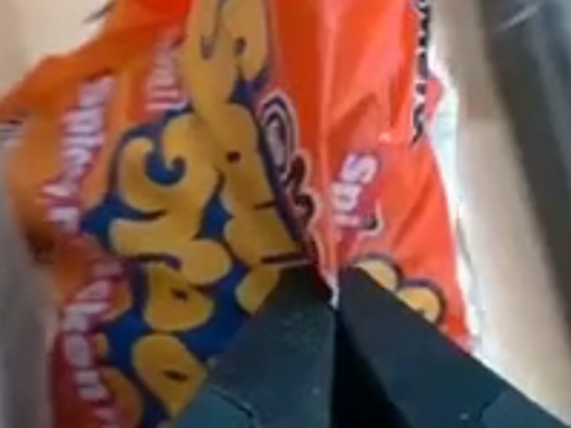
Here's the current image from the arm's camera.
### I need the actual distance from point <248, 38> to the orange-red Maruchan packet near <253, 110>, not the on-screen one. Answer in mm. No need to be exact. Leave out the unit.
9

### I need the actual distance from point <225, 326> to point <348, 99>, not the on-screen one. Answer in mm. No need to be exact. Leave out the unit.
32

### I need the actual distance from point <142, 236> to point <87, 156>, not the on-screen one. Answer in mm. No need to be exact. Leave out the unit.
17

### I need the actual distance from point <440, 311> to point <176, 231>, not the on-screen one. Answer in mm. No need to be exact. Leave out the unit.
34

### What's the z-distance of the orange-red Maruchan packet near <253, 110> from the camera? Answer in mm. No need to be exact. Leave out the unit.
111

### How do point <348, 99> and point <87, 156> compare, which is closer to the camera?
point <348, 99>

